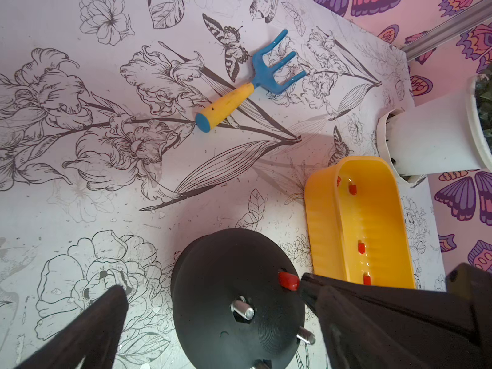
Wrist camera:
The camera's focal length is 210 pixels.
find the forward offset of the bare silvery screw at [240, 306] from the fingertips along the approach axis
27 millimetres.
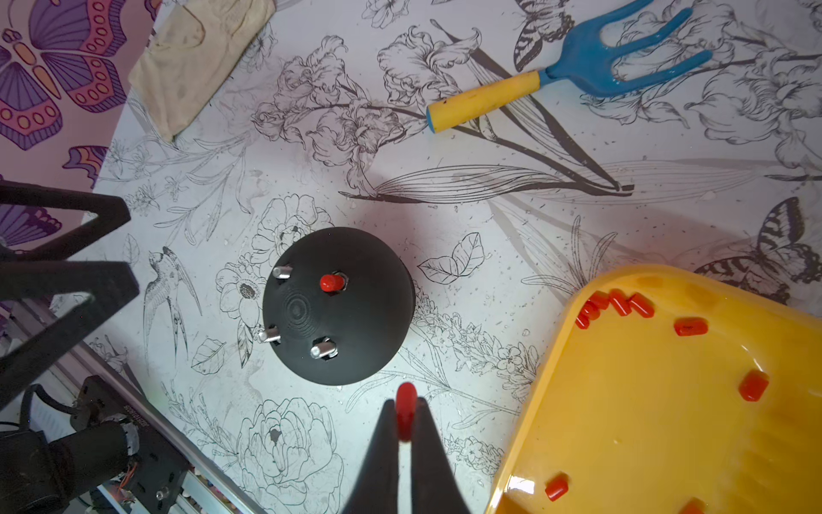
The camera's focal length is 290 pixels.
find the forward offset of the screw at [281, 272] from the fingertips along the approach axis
103 millimetres.
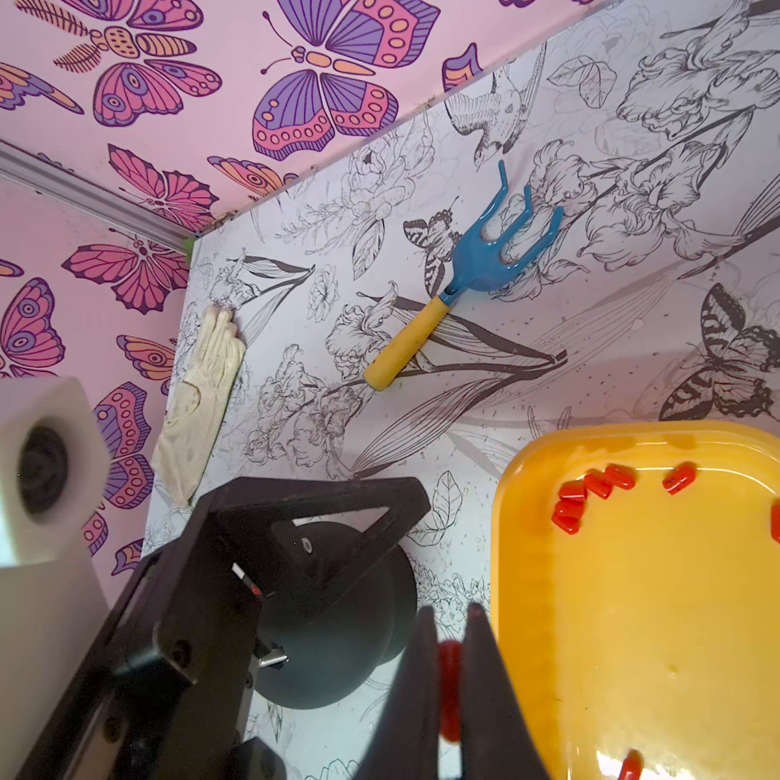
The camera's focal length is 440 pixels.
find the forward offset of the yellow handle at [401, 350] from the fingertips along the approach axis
305 millimetres.
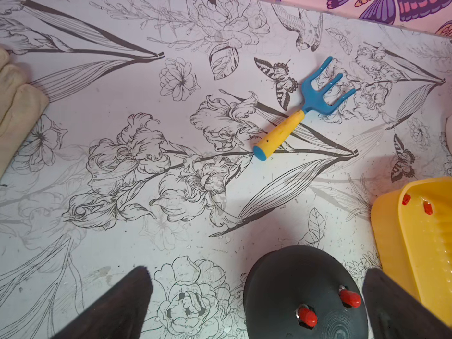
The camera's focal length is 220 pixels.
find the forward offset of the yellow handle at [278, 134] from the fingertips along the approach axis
232 millimetres.
